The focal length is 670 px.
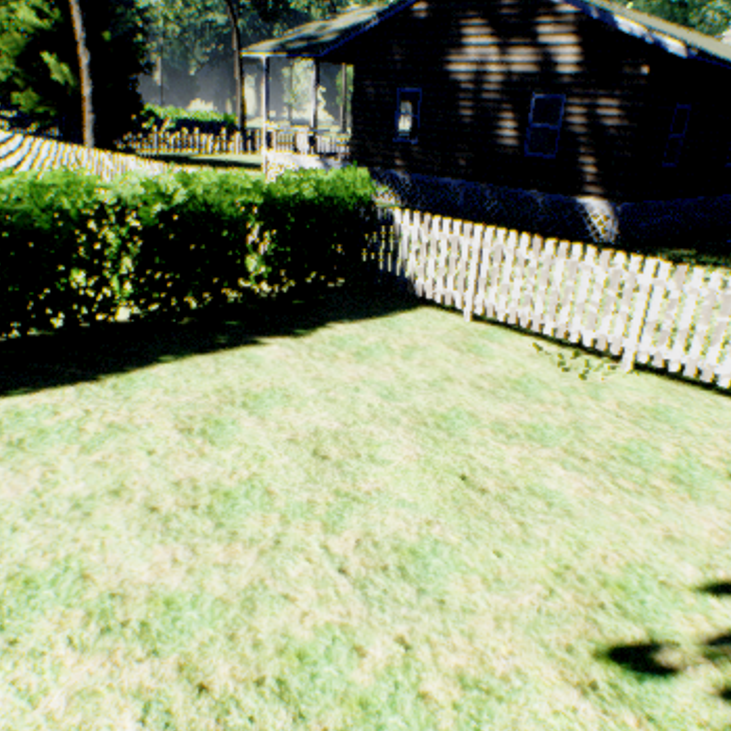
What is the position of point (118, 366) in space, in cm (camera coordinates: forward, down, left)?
(743, 5, 272)

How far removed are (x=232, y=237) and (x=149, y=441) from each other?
4901mm

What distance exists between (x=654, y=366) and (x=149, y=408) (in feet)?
20.6

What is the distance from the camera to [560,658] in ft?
12.0

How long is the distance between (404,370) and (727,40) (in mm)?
57195

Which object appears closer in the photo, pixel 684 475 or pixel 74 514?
pixel 74 514

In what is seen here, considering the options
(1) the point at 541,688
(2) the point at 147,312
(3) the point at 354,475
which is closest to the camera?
(1) the point at 541,688

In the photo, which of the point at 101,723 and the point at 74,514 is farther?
the point at 74,514

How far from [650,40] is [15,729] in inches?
701

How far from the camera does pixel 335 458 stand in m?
5.73

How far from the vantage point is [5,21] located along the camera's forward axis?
29669 mm

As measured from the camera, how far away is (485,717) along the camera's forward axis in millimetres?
3231

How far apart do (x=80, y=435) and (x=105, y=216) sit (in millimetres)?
3061

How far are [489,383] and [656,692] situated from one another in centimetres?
452

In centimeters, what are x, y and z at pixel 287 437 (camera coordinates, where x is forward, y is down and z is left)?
(606, 68, 71)

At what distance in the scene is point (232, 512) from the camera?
4845 millimetres

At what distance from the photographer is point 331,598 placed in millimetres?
4016

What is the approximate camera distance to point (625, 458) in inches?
240

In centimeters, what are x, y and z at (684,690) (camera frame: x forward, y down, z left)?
(348, 178, -174)

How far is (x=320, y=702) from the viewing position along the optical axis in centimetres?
326

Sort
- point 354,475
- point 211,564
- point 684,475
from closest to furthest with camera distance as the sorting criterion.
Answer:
point 211,564
point 354,475
point 684,475

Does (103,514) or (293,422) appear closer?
(103,514)

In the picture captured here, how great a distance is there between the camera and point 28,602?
12.6ft
